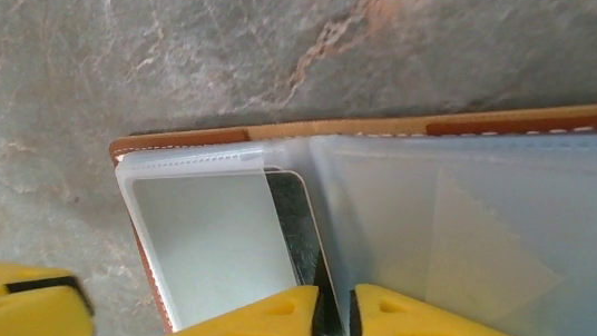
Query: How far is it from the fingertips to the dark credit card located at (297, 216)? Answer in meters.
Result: 0.021 m
